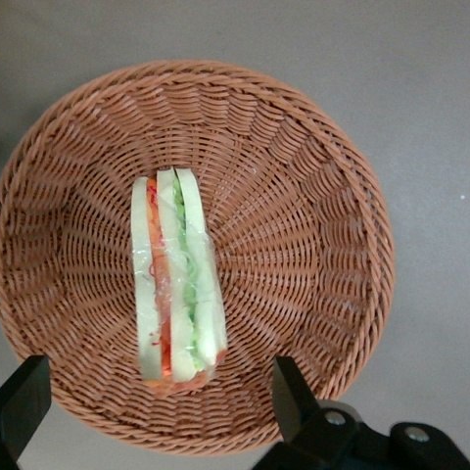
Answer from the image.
Prompt: The sandwich at 176,284: how far in front of the fingers, along the direction the hand points? Give it in cm. Say it as you would aloud.
Response: seven centimetres

